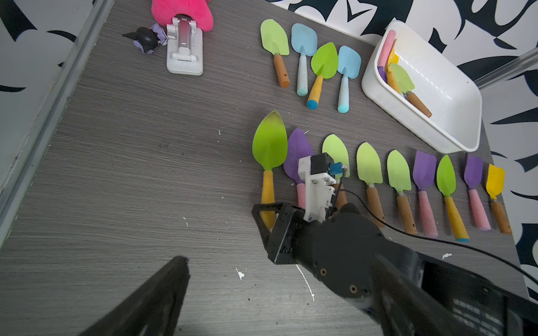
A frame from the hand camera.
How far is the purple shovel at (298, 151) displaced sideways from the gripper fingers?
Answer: right 4.9 cm
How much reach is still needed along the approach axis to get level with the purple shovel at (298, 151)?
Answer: 30.1 cm
